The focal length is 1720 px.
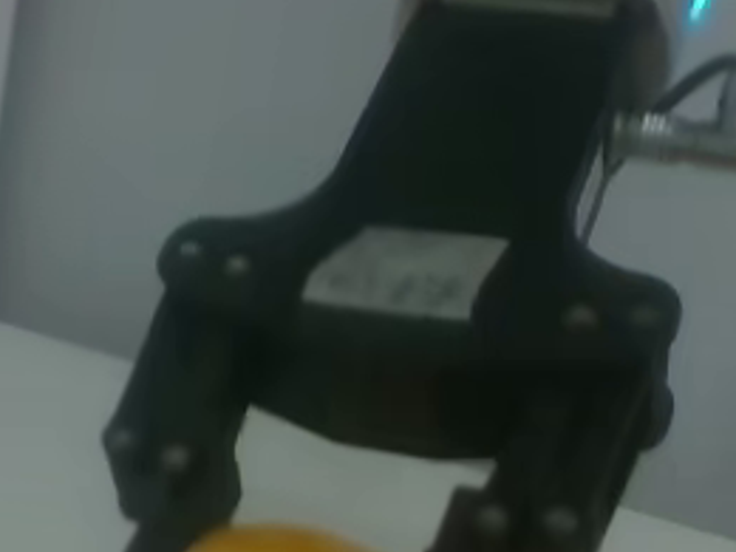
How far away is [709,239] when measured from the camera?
0.934 metres

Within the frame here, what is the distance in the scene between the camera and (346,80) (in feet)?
3.098

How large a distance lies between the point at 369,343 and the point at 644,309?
0.170ft

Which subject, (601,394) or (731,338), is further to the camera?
(731,338)

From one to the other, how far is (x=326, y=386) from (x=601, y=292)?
5.7cm

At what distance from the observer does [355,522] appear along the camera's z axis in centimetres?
77.5

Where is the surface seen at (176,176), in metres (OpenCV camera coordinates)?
(-0.108, -0.056, 0.975)

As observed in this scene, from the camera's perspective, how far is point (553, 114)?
38.1 cm

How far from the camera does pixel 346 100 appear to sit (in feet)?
3.104

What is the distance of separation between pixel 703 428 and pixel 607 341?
638 mm

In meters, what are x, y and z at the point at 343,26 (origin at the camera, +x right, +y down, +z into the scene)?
(-0.014, -0.133, 0.940)

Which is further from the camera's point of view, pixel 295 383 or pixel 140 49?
pixel 140 49

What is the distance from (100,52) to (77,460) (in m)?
0.292

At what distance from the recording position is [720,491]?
95.0cm

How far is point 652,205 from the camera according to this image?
93.3 cm

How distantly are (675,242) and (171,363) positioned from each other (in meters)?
0.626

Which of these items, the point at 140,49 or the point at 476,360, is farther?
the point at 140,49

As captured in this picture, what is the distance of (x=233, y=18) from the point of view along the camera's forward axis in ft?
3.129

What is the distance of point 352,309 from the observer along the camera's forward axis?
13.47 inches

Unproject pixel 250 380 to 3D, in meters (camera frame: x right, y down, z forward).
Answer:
(-0.024, 0.021, 0.352)

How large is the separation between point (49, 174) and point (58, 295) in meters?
0.071
